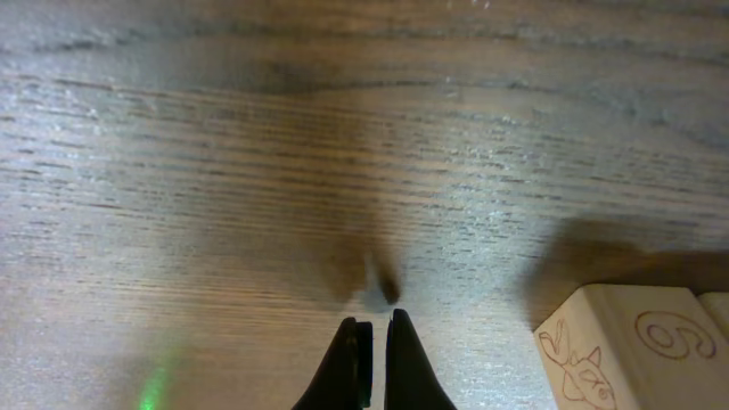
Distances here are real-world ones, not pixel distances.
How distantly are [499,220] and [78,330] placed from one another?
0.385 ft

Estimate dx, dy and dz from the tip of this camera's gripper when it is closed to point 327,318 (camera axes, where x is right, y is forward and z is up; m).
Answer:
(-0.009, 0.006, 0.003)

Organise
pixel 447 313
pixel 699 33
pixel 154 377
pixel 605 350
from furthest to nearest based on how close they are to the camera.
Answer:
pixel 154 377 > pixel 447 313 > pixel 605 350 > pixel 699 33

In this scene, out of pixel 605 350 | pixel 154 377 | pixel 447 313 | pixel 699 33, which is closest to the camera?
pixel 699 33

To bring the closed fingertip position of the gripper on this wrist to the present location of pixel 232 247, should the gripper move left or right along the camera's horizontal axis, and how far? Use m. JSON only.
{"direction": "left", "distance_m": 0.027}

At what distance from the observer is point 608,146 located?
60 mm

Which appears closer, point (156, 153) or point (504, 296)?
point (156, 153)

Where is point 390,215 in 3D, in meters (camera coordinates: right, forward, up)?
(0.005, 0.072, -0.002)

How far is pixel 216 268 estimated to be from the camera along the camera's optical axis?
83mm

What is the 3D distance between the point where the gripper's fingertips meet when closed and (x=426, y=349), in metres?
0.033

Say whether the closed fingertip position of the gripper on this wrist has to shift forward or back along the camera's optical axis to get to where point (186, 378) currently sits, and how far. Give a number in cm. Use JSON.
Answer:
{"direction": "forward", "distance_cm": 3.7}

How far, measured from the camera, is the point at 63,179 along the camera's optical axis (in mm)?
63

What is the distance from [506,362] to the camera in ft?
0.419

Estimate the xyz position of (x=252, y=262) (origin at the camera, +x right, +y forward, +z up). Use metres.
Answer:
(-0.025, 0.082, -0.012)

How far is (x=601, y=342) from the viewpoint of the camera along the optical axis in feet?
0.264

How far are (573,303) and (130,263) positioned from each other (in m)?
0.105

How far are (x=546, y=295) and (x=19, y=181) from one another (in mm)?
114

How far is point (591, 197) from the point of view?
69 millimetres

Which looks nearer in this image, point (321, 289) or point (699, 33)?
point (699, 33)

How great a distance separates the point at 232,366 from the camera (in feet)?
0.412

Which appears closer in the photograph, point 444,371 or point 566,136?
point 566,136

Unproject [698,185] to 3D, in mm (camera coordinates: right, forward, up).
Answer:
(61, 67, 4)

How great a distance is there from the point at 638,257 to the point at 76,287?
13.2 centimetres

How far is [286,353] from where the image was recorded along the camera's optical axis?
118 mm

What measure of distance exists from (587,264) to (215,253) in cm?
8.4

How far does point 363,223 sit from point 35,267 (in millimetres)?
74

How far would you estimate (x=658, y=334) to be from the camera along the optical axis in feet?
0.268
